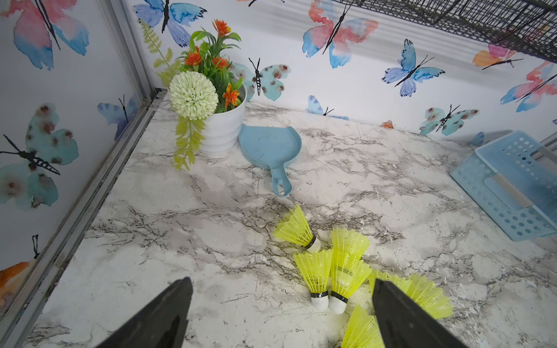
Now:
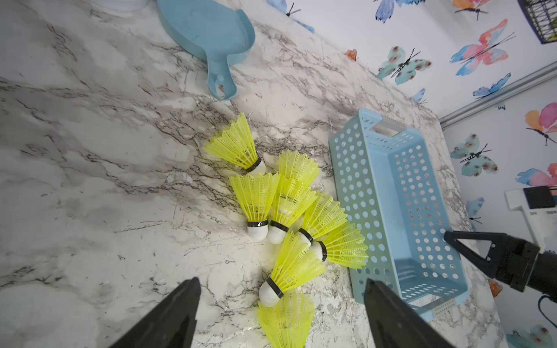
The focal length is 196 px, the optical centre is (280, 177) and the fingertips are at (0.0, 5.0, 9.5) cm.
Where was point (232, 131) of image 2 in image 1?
[291, 221]
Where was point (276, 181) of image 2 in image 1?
[330, 256]
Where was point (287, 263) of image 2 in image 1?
[354, 335]
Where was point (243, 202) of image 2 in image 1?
[305, 275]
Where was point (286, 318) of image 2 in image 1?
out of view
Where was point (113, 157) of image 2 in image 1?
[219, 248]
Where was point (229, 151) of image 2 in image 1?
[290, 235]
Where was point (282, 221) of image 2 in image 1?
[342, 292]
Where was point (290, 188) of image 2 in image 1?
[345, 261]
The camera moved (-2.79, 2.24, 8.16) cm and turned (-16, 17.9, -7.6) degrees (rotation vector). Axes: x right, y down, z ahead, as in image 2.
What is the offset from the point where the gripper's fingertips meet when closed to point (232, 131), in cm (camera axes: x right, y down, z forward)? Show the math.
Match in image 1: (291, 221)
Lens distortion: small, but non-square pixels can throw off triangulation
Depth ~ 22.7 cm
Right of the camera ~ -5.6 cm
Down from the camera ~ -4.9 cm
From the fingertips = (right, down, depth) - fingertips = (-5.6, -4.9, 22.7) - (0.0, 5.0, 9.5) = (-5.6, -9.9, 13.2) cm
If I closed now, would that point be between the fingertips? no
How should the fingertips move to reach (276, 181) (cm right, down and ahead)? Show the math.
Match in image 1: (330, 256)
Lens distortion: small, but non-square pixels can throw off triangulation
Depth ~ 24.4 cm
Right of the camera = (x - centre x) * depth / focal length = (276 - 280) * 24.4 / 196 = -0.5 cm
Down from the camera = (y - centre y) * depth / focal length = (181 - 177) * 24.4 / 196 = 0.5 cm
From the fingertips = (right, down, depth) - fingertips = (-0.5, 0.5, 24.4) - (0.0, 5.0, 9.5) = (-0.5, -4.5, 14.9) cm
If I closed now, would that point be between the fingertips? no
